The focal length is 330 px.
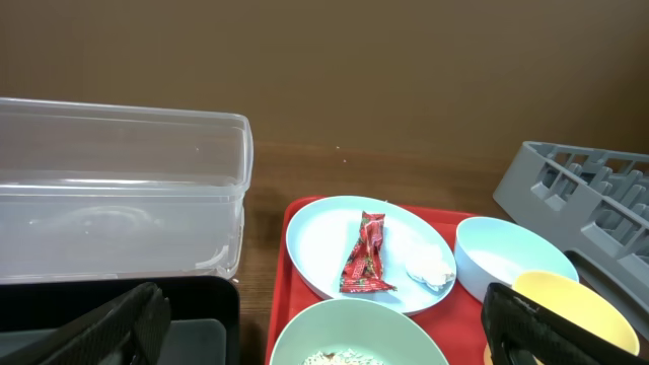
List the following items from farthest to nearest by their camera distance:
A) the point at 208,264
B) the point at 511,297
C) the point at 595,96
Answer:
the point at 595,96
the point at 208,264
the point at 511,297

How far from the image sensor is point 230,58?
52.3 centimetres

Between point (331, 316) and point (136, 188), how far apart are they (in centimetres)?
17.3

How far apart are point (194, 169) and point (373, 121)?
1.084 feet

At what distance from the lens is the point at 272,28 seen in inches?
20.06

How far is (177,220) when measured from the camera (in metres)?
0.281

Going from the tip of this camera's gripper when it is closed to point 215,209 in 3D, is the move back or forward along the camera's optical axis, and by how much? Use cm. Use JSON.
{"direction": "forward", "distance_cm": 17.6}

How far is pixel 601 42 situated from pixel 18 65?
96.8 cm

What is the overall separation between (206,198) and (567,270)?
35.4 cm

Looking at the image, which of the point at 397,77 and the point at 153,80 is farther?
the point at 397,77

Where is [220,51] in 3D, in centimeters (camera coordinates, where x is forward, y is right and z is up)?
(51.6, -16.4, 20.9)

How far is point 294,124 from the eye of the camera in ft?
1.946

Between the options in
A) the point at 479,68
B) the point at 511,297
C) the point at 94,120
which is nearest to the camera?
the point at 511,297

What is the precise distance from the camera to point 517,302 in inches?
3.10

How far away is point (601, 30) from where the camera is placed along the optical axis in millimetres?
579

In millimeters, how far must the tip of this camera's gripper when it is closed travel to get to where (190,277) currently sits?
193

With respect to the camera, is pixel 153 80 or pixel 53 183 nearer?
pixel 53 183

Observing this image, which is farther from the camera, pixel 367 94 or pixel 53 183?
pixel 367 94

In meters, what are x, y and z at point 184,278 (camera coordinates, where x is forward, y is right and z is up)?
(0.253, -0.109, -0.073)

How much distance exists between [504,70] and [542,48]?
0.072 m

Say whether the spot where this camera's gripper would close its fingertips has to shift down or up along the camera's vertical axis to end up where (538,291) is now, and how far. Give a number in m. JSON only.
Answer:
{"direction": "down", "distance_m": 0.051}

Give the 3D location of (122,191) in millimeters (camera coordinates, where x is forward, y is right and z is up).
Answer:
(235, -146, -5)

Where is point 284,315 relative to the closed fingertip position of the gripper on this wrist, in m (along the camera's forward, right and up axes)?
(0.184, -0.033, -0.079)

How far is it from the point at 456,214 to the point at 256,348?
314mm

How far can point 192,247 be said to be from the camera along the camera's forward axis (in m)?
0.310

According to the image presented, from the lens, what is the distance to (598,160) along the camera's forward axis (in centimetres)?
53.2

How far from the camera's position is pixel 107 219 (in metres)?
0.265
